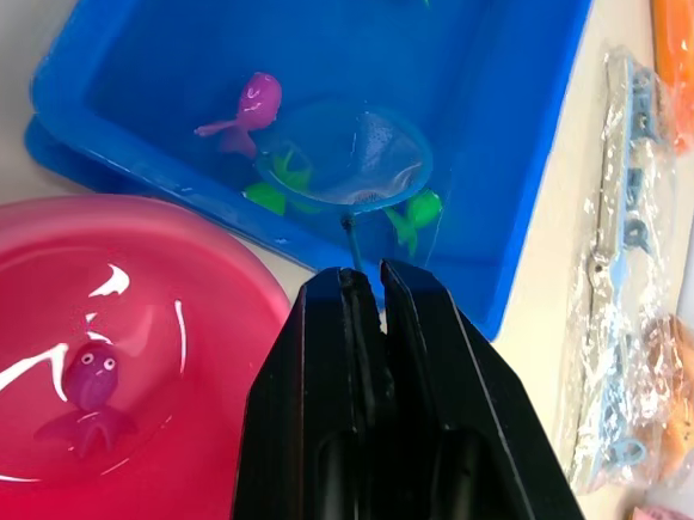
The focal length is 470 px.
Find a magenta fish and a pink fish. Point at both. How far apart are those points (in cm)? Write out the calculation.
Magenta fish: at (91, 378), depth ≈ 15.4 cm
Pink fish: at (260, 97), depth ≈ 17.9 cm
Gap in the image plane ≈ 11.4 cm
Depth gap = 17.9 - 15.4 = 2.5 cm
Straight-line distance = √(gap in the image plane² + depth gap²) = √(11.4² + 2.5²) = 11.7 cm
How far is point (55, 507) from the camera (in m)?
0.148
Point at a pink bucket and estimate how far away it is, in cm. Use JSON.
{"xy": [117, 324], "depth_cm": 15.7}
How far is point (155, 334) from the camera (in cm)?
16.3
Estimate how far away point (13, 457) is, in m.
0.146
